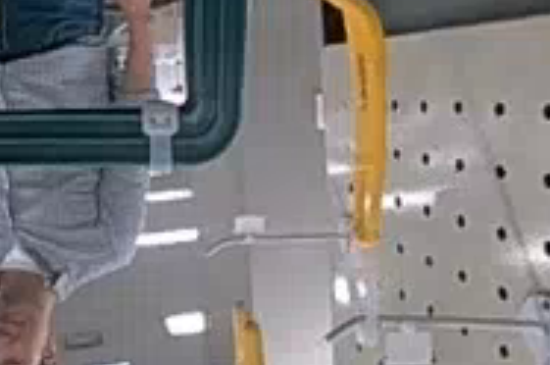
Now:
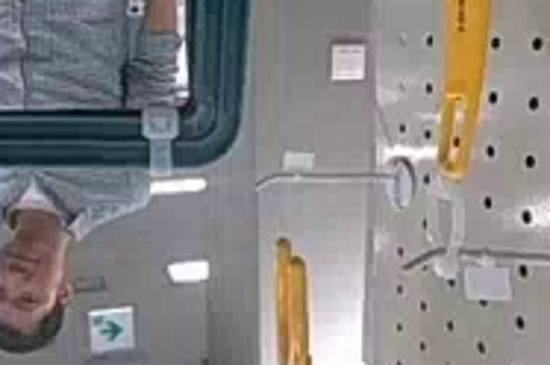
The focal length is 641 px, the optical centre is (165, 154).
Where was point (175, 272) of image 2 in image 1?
[171, 325]
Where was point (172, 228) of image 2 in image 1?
[166, 279]
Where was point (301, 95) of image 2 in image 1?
[286, 144]
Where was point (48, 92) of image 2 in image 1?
hidden
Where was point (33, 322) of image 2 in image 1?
out of view
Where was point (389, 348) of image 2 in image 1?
out of view
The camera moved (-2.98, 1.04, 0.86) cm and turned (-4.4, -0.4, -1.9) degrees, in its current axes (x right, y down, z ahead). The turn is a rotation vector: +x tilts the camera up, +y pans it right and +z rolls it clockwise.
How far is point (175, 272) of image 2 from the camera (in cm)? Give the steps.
Match in image 1: (171, 325)
Lens distortion: small
Without the rotation = (171, 325) rotated by (4.4, 0.4, 1.9) degrees = (171, 273)
Parallax in x = 171 − 175 = -4 px, too small to triangulate
Depth by eye ≈ 338.4 cm
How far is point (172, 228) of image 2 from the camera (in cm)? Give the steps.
Match in image 1: (166, 279)
Lens distortion: small
Without the rotation = (166, 279) rotated by (4.4, 0.4, 1.9) degrees = (167, 229)
Parallax in x = 167 − 172 = -5 px, too small to triangulate
Depth by eye ≈ 345.4 cm
